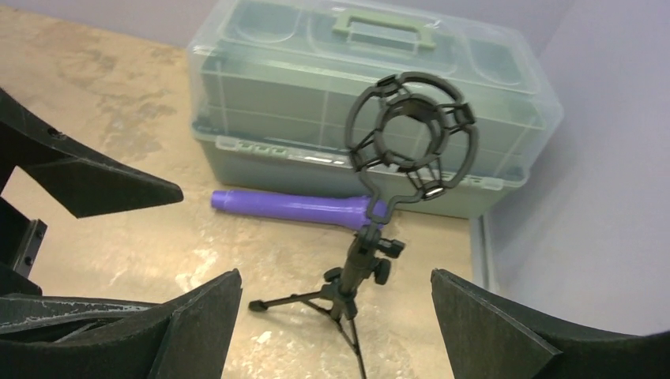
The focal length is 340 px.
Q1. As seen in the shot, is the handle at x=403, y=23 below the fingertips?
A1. no

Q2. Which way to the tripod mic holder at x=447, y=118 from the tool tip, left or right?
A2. right

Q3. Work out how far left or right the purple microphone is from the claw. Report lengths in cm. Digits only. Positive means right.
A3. +0.5

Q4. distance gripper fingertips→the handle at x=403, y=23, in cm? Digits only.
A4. 38.0

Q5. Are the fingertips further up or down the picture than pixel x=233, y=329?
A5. up

